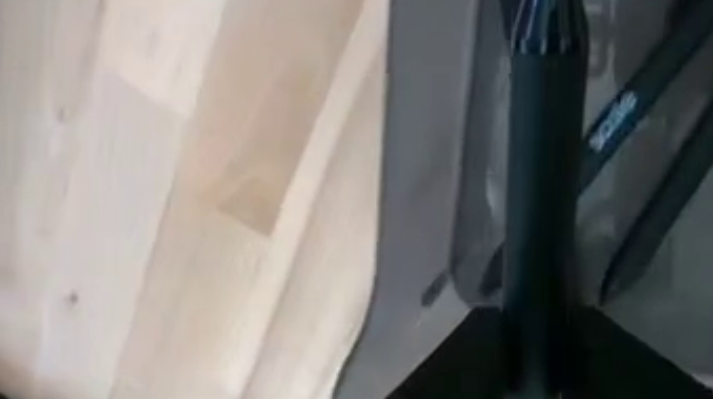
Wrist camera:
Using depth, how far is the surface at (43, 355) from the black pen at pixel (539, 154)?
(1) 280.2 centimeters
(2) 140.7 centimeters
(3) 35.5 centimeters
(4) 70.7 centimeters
(3) 35.5 centimeters
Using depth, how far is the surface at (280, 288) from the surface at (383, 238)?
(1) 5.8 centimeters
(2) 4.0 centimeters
(1) 5.8 centimeters
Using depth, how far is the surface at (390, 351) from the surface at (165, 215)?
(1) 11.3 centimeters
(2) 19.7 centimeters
(1) 11.3 centimeters
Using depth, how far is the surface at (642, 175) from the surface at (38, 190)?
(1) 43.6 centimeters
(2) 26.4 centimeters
(2) 26.4 centimeters
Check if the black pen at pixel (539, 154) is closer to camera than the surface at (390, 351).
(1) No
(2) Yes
(2) Yes
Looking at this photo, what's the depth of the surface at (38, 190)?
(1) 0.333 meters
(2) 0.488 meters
(1) 0.333 meters
